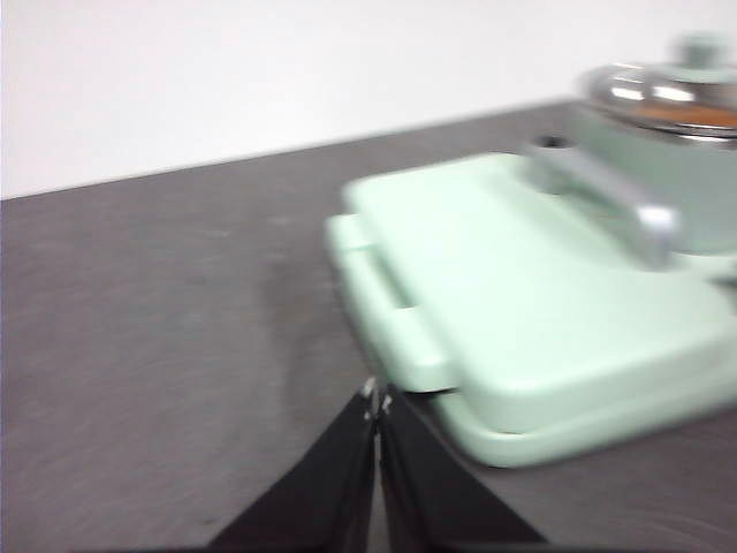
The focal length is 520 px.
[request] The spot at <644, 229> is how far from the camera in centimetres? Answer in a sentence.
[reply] From the lens, the spot at <644, 229> is about 30.2 cm away.
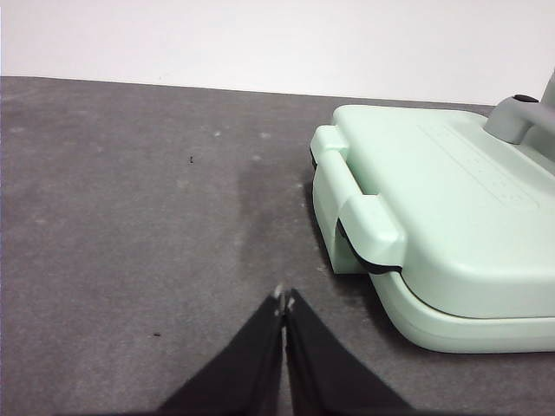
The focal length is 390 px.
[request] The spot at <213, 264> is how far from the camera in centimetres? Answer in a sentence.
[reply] From the lens, the spot at <213, 264> is about 31.0 cm away.
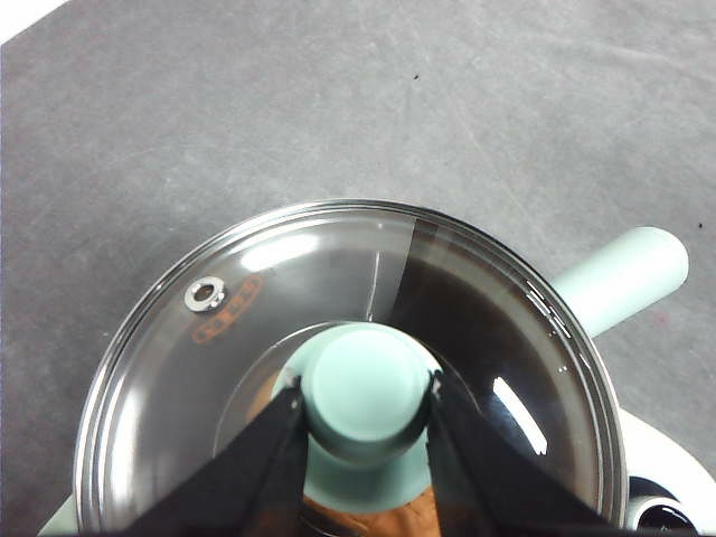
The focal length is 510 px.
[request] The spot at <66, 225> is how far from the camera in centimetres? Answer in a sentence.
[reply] From the lens, the spot at <66, 225> is about 33.4 cm away.
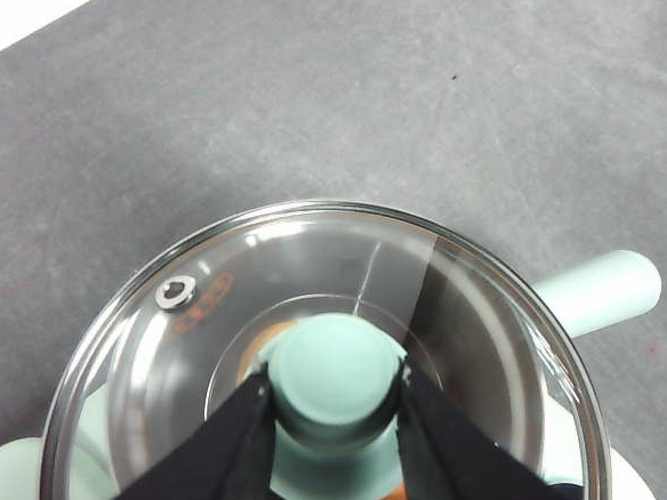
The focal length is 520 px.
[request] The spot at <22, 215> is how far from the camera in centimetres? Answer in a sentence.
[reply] From the lens, the spot at <22, 215> is about 36.9 cm away.
